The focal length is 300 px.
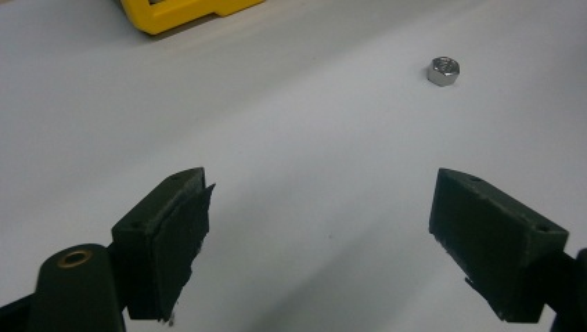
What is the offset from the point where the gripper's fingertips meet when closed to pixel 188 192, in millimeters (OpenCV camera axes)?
(-39, 0, -30)

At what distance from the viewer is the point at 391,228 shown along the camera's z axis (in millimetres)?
178

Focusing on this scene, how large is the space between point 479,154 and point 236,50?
0.211 meters

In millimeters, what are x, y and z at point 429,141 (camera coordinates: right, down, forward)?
(97, -17, 213)

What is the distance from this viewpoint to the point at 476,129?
219 millimetres

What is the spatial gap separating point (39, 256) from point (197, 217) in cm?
14.7

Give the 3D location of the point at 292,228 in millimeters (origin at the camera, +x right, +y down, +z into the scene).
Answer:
(-1, 37, 178)

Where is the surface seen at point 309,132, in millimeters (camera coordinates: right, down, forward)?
(11, -25, 217)

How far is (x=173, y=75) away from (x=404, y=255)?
21.9cm

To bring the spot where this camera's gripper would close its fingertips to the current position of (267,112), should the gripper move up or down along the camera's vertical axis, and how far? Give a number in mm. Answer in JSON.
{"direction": "up", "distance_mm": 48}

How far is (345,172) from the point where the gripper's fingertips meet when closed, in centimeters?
8.9

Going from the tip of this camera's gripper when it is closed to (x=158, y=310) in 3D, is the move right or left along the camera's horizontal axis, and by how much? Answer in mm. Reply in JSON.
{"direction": "left", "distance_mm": 41}

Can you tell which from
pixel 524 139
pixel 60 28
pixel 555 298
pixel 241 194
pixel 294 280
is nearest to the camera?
pixel 555 298

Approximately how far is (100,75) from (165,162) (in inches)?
4.44

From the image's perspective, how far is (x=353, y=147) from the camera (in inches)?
8.26

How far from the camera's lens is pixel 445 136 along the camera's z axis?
0.706 feet

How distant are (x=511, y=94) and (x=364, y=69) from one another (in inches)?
4.63

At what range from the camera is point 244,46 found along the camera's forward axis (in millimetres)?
268

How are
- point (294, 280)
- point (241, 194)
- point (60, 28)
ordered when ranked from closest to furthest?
point (294, 280)
point (241, 194)
point (60, 28)

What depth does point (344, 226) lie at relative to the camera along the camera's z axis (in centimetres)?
17.9

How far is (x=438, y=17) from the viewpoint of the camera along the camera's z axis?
0.965 ft

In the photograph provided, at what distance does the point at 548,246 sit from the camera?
0.065 metres

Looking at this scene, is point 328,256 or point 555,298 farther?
point 328,256

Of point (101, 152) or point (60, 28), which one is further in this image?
point (60, 28)

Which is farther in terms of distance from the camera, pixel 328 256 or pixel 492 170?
pixel 492 170

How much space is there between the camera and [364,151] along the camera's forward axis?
0.682ft

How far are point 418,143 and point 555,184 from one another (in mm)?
89
